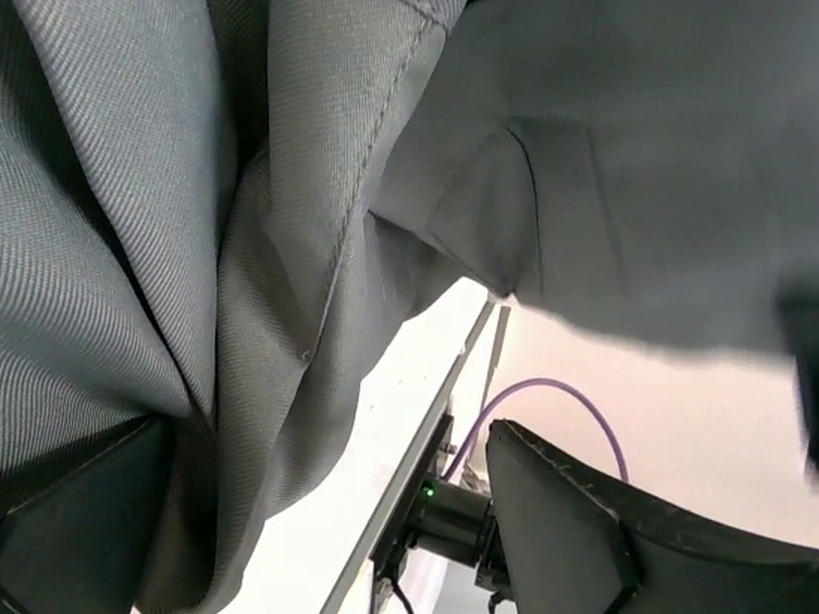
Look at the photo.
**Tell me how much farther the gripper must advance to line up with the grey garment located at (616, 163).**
1.9 in

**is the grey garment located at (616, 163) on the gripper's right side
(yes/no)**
yes

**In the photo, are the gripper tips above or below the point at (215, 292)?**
below

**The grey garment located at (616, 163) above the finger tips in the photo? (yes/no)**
yes

